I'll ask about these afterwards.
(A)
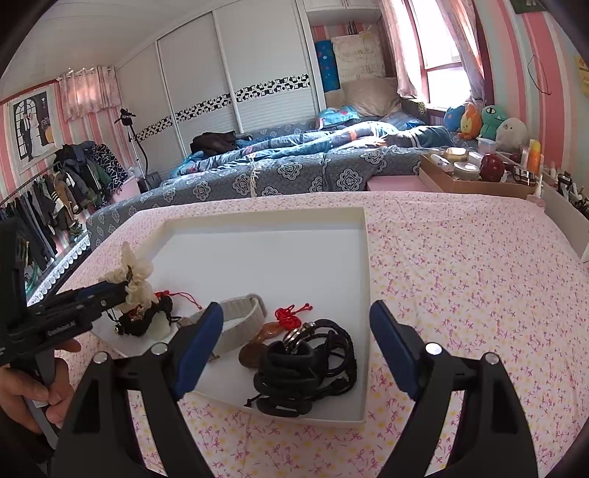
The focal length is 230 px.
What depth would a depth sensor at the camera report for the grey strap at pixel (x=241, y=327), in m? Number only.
0.165
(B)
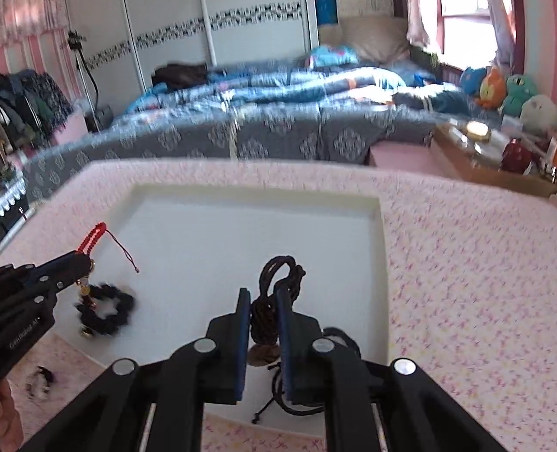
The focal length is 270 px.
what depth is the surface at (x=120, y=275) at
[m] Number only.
0.261
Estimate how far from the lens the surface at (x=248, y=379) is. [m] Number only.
0.176
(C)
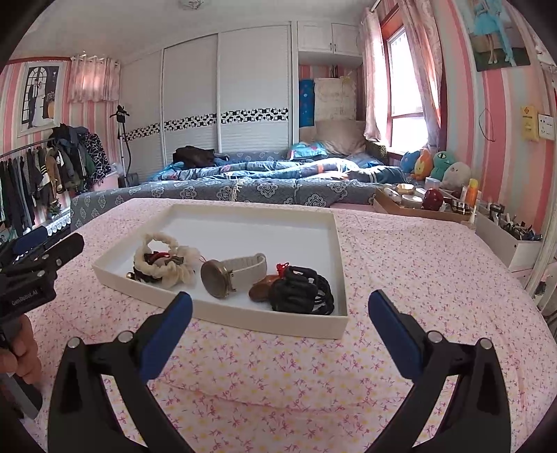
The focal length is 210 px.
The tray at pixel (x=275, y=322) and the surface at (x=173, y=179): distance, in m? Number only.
1.918
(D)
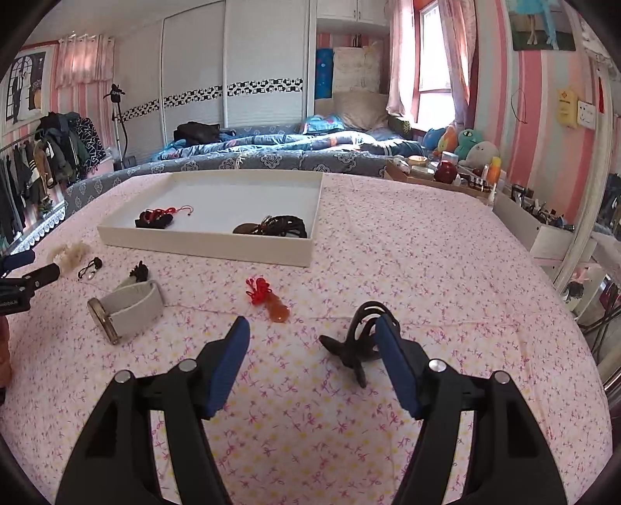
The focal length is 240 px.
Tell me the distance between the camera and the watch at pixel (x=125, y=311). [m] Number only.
0.144
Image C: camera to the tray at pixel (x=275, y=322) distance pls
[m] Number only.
0.181
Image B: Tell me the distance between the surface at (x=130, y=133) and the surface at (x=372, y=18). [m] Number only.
2.300
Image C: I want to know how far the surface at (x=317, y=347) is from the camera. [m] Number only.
0.173
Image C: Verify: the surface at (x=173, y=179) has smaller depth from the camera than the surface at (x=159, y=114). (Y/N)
Y
